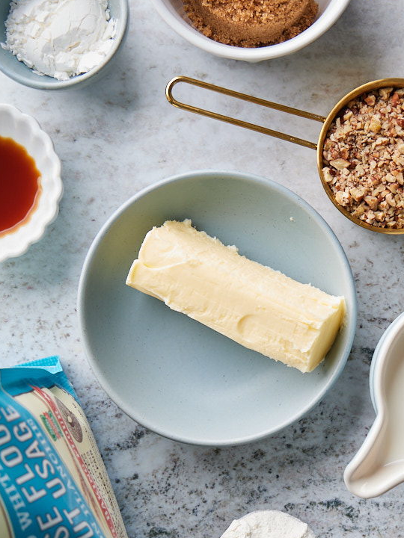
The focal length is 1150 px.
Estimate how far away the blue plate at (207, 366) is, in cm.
61.7
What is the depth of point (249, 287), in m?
0.593
